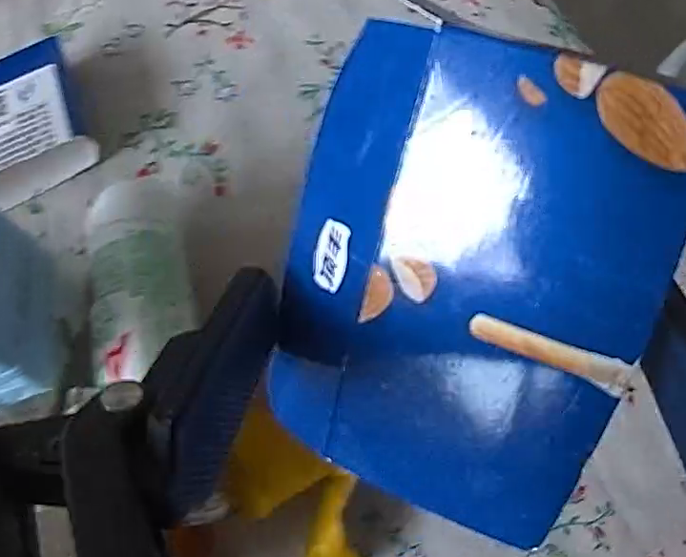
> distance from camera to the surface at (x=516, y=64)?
0.083 metres.
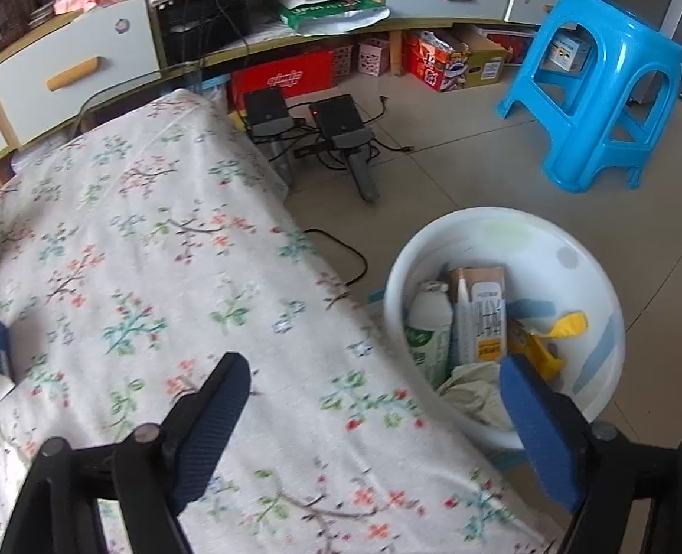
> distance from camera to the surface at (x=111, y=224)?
0.246 metres.
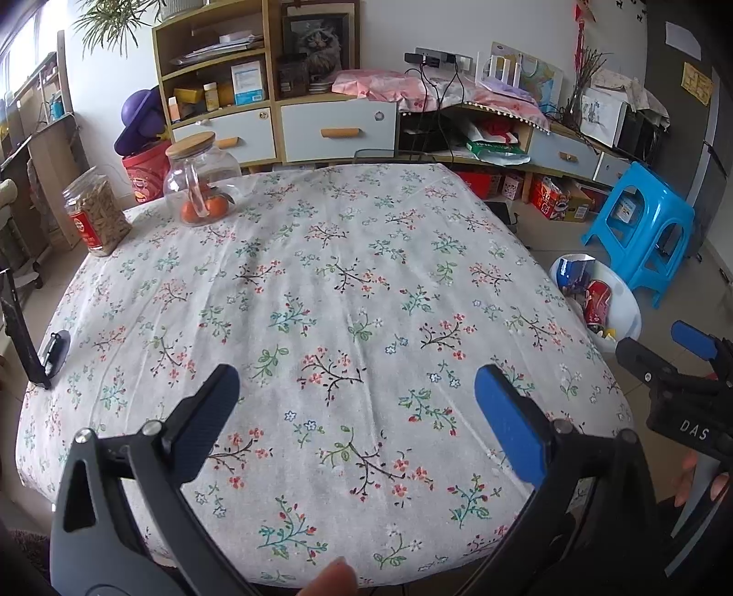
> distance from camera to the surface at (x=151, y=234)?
0.378 metres.
